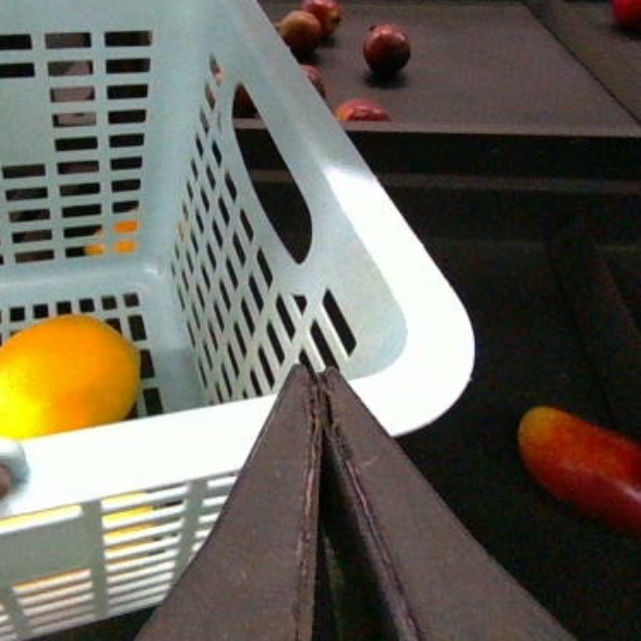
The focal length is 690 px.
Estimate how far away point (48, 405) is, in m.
0.298
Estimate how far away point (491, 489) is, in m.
0.513
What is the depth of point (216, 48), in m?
0.335
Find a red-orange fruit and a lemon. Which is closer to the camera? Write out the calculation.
Red-orange fruit: at (599, 468), depth ≈ 48.9 cm
Lemon: at (52, 374), depth ≈ 30.7 cm
Depths: 30.7 < 48.9
Answer: lemon
